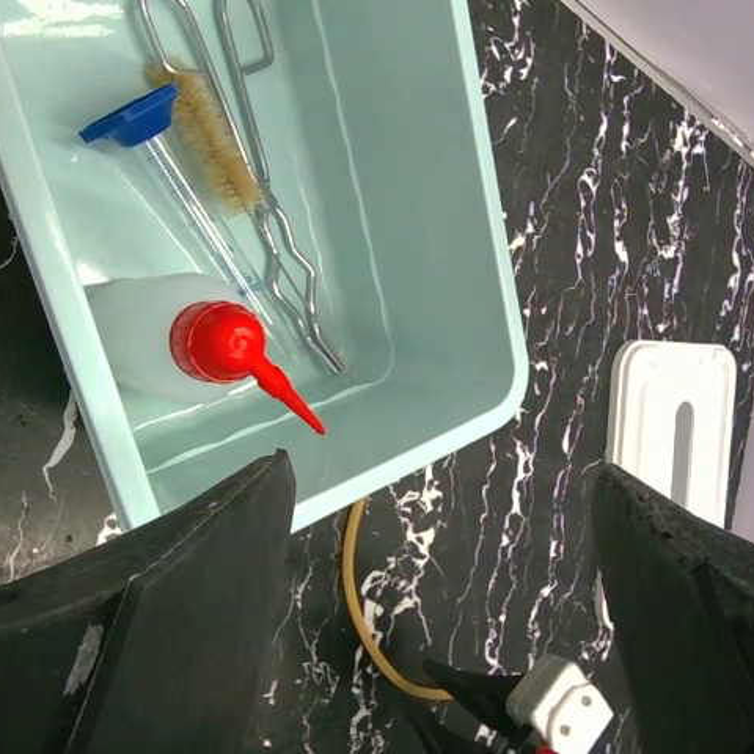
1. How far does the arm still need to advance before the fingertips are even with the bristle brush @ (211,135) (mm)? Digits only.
261
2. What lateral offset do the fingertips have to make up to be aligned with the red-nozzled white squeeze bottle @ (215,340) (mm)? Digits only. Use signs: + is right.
-86
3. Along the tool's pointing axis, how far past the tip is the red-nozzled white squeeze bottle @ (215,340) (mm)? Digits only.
96
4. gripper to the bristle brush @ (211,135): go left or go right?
left
